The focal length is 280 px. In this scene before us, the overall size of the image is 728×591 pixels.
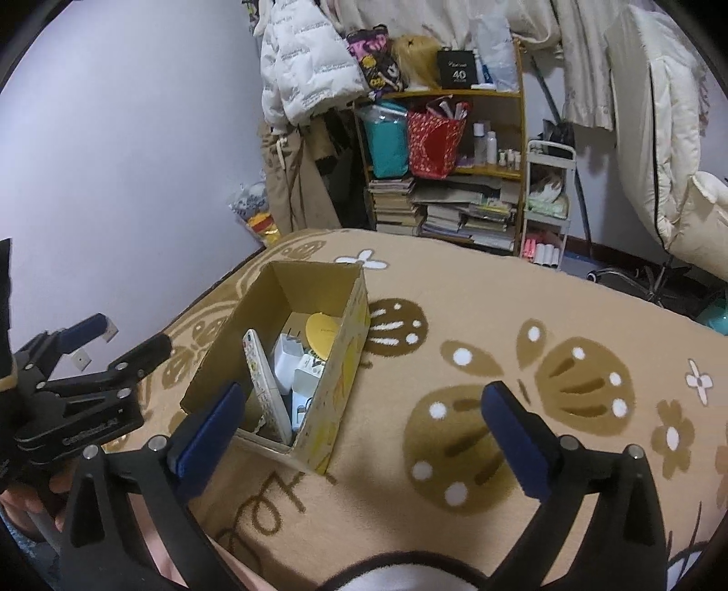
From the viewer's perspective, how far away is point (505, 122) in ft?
2.912

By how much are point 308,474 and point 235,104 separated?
1522 millimetres

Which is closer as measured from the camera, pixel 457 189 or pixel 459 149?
pixel 459 149

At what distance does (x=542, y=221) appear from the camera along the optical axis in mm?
867

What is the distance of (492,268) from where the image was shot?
1.561 ft

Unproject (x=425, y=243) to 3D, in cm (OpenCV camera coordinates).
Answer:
(13.2, -12.3, 57.3)

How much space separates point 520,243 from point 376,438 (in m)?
1.035

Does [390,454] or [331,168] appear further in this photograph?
[331,168]

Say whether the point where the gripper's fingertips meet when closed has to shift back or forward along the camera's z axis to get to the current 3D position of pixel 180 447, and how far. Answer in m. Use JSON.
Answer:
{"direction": "back", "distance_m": 0.065}

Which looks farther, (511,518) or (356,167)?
(356,167)

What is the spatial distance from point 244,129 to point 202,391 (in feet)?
4.497

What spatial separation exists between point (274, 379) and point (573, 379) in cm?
37.6

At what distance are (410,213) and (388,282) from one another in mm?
785

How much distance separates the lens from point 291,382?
0.321m

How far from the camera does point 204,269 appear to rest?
3.994ft

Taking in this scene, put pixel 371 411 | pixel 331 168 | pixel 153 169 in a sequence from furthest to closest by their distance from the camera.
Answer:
pixel 331 168 > pixel 153 169 > pixel 371 411

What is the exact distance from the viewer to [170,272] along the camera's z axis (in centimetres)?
106.4

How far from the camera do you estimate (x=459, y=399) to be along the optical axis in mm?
306

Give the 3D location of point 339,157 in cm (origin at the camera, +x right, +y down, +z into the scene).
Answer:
(-10.9, -68.2, 119.6)

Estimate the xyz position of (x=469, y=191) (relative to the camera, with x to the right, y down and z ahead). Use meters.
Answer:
(0.449, -0.465, 1.055)

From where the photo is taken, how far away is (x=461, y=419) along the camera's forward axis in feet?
0.944

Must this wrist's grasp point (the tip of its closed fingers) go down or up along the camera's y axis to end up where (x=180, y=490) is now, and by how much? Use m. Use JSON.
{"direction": "down", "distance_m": 0.018}

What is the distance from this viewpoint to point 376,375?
1.155ft

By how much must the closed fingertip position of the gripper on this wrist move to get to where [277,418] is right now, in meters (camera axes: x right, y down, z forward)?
(-0.094, 0.091, 0.148)

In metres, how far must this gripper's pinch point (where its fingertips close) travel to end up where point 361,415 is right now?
0.208

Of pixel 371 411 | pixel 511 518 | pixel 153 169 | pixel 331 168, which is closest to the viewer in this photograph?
pixel 511 518

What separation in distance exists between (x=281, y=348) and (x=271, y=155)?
1047mm
